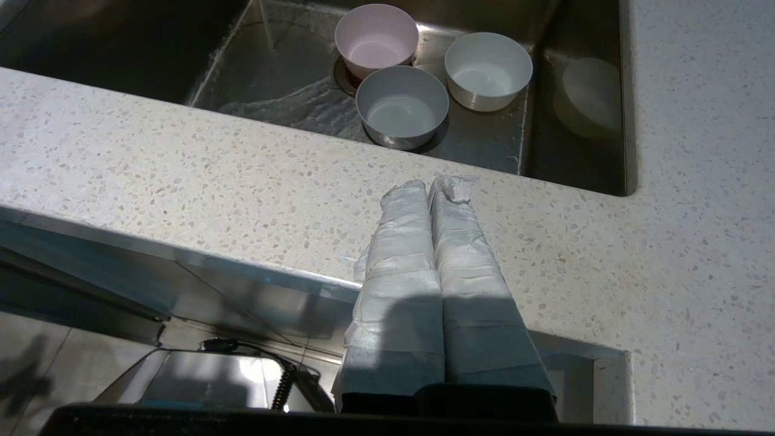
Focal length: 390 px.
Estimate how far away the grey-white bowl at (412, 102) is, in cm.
52.7
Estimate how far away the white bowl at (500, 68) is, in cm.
53.7
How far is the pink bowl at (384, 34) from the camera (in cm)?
58.3
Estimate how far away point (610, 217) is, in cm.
24.3
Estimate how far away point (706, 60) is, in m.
0.30
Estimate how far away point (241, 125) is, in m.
0.27
